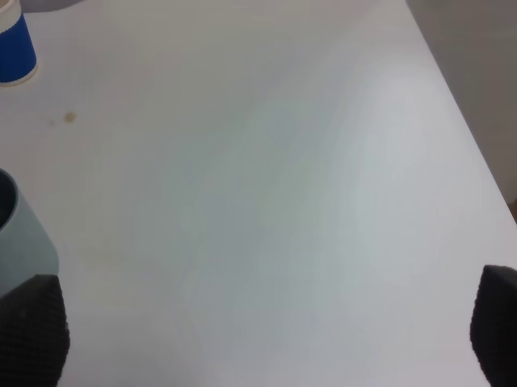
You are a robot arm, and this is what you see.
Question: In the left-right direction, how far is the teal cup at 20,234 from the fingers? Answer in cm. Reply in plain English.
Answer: Taken left-right from the claw, the teal cup at 20,234 is located 16.5cm left.

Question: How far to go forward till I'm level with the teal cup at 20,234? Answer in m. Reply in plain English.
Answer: The remaining forward travel before the fingers are even with the teal cup at 20,234 is 0.202m.

